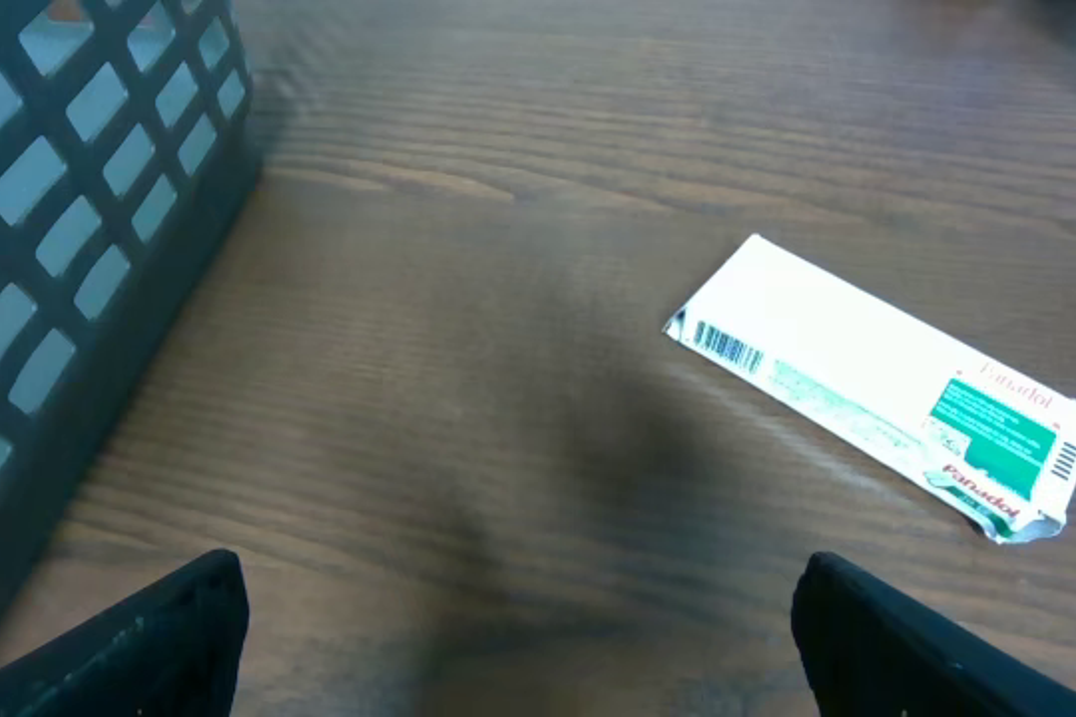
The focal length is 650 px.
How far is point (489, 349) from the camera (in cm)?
25.4
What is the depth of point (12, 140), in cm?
17.0
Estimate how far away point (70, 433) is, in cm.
21.4
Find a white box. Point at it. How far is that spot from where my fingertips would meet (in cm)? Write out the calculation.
Where the fingertips would meet: at (508, 588), depth ≈ 9.5 cm
White box: at (879, 407), depth ≈ 20.9 cm
Ahead = object depth - fingertip depth = 20.9 - 9.5 = 11.4 cm
Right of the fingertips ≈ 11.9 cm
Down from the fingertips ≈ -1.8 cm
Distance = √(ahead² + right² + down²) = √(11.4² + 11.9² + (-1.8)²) = 16.6 cm
